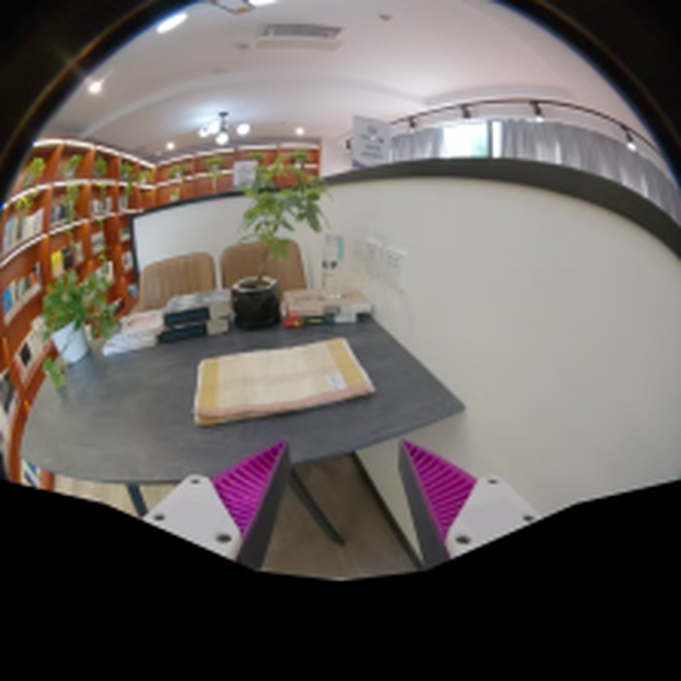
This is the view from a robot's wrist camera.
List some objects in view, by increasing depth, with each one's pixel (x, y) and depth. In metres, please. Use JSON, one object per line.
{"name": "folded beige towel", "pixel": [259, 381], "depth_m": 0.500}
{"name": "book", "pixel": [205, 305], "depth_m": 0.650}
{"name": "book", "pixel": [193, 329], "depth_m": 0.657}
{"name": "potted plant", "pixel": [244, 314], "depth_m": 0.683}
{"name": "white sign", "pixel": [369, 135], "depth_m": 0.691}
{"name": "brown chair", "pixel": [186, 275], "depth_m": 1.040}
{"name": "brown chair", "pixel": [244, 259], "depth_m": 1.160}
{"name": "white sign", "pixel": [244, 171], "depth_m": 1.415}
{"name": "gray curtain", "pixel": [427, 141], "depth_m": 2.346}
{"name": "potted plant", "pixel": [214, 165], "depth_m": 3.510}

